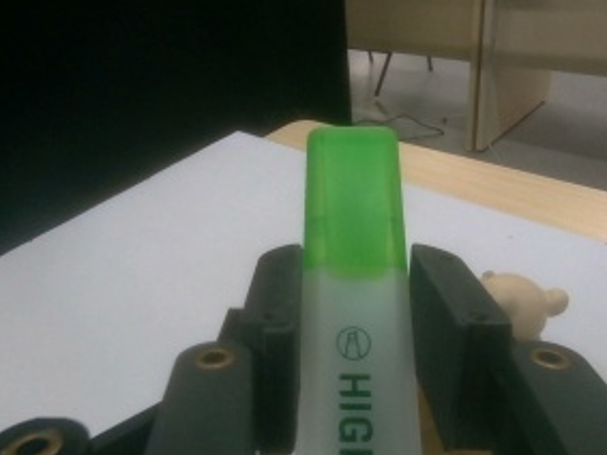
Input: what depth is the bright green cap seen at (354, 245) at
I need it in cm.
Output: 8.8 cm.
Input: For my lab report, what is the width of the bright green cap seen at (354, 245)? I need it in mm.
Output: Around 18 mm across.
